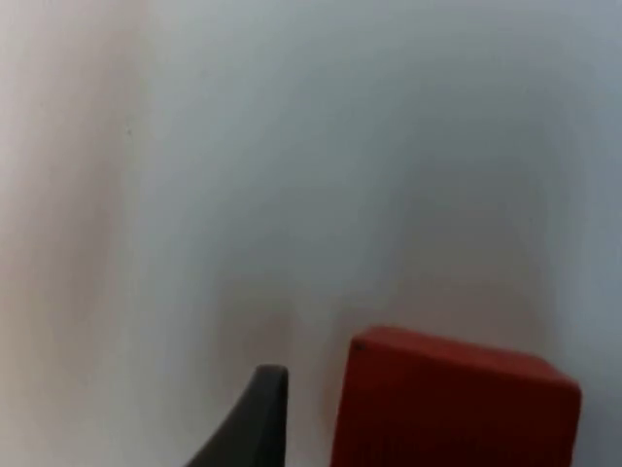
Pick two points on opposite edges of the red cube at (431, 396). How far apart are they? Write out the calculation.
True span: about 4.8 cm
Opposite edges: (342, 396), (580, 396)
Span in pixels = 580 - 342 = 238 px
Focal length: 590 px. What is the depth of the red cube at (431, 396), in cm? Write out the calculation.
Distance from the camera = focal length * true span / span in pixels = 590 * 4.8 / 238 = 11.9 cm
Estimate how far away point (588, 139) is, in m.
0.174
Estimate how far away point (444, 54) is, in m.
0.185
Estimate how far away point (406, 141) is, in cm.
18.6
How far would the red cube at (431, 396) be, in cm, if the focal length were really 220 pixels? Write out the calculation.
Distance from the camera = focal length * true span / span in pixels = 220 * 4.8 / 238 = 4.4 cm
